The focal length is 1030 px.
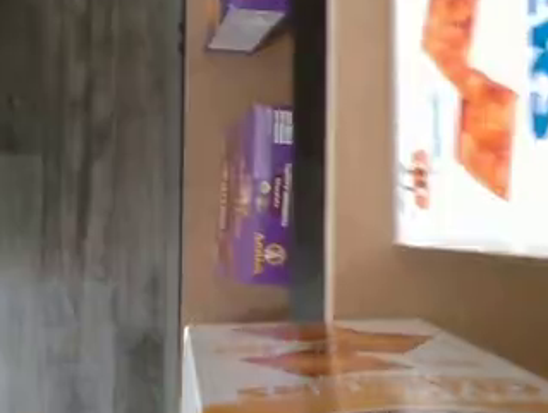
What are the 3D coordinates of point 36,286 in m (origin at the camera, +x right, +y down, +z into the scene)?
(-0.236, 0.080, 1.026)

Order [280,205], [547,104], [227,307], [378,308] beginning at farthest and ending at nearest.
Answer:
[227,307] > [280,205] > [378,308] > [547,104]

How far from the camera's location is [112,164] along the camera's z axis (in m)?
1.043

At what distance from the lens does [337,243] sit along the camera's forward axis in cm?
33.6

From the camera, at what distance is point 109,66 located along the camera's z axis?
3.429 ft

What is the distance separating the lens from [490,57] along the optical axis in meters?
0.252

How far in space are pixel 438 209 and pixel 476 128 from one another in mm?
39

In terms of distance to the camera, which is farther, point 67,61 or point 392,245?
point 67,61

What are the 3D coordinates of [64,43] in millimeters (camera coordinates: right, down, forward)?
(-213, -165, 1038)

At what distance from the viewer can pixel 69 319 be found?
103.0 cm

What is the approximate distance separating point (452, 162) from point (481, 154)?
0.021 meters

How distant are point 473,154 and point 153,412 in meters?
0.824

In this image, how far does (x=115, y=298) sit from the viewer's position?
1.039 metres

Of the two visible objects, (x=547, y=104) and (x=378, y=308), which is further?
(x=378, y=308)

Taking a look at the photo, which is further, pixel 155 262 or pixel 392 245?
pixel 155 262

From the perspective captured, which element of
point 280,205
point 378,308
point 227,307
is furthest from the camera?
point 227,307

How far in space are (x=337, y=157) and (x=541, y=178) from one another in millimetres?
116

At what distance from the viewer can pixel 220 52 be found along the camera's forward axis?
99.3 cm

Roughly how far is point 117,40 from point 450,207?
80.9cm

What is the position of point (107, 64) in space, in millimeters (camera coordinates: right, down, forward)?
(-170, -145, 1045)

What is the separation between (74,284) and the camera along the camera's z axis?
1032 millimetres

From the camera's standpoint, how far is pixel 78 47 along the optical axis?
104.0 cm

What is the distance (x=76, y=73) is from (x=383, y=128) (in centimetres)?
74.7
